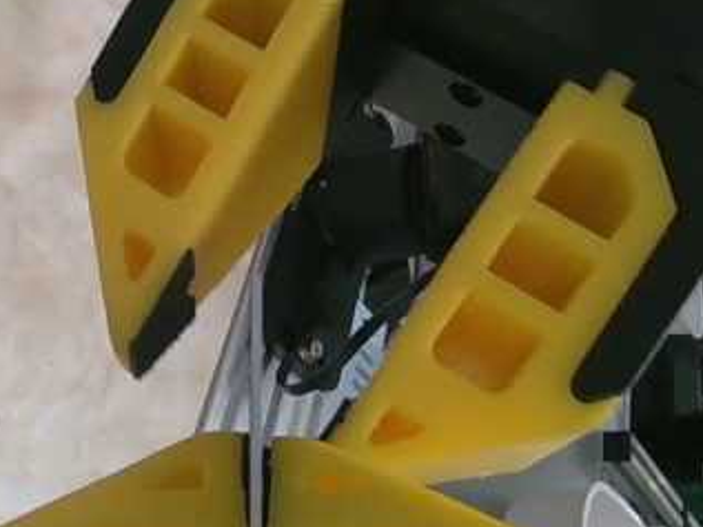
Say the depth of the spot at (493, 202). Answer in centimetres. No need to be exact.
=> 11cm
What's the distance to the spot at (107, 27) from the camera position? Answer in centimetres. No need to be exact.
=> 39cm
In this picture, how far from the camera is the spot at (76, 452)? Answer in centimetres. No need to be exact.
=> 34cm
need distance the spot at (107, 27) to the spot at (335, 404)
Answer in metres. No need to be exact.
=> 0.24m
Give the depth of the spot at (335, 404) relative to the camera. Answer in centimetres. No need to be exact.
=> 50cm
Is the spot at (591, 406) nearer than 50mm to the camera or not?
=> no
